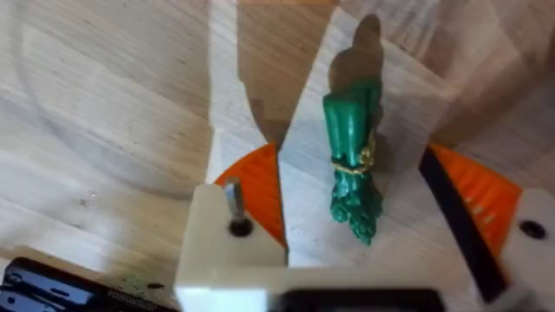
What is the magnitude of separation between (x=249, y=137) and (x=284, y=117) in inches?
1.02

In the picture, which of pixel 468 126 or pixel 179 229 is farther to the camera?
pixel 179 229

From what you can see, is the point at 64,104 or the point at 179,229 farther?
the point at 179,229

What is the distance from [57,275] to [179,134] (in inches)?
6.66

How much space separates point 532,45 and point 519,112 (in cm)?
3.7

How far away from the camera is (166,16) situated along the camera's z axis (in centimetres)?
17.1

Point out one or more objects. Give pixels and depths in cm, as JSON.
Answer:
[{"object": "vegetable", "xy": [353, 160], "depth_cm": 17.8}]

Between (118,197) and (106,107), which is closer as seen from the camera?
(106,107)

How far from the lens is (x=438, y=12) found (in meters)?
0.165

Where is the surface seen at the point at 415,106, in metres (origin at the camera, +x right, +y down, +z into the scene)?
(0.083, -0.031, 0.185)

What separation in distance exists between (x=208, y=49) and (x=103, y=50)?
60 millimetres

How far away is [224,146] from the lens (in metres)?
0.202

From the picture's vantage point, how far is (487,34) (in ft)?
0.549

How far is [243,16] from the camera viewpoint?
0.556 ft

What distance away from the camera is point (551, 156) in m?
0.195

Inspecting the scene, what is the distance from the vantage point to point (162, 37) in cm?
17.6

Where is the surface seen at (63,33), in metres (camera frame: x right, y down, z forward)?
(-0.118, -0.070, 0.177)

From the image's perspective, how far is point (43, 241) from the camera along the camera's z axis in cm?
24.3
